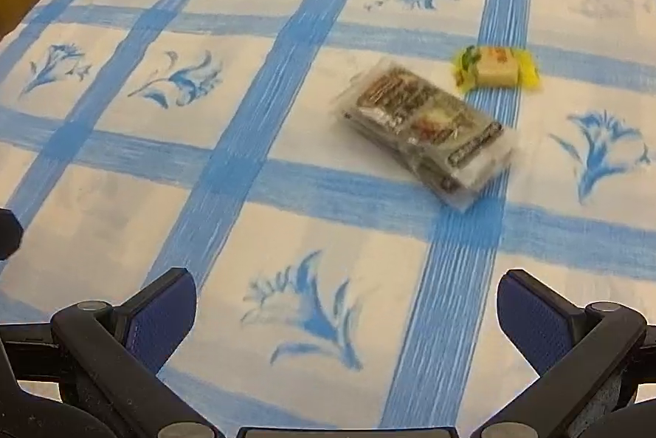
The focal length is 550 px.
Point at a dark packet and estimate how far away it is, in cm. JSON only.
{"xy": [426, 133], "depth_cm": 24.2}
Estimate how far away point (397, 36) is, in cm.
32.0
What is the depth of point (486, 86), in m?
0.28
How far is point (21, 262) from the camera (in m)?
0.25
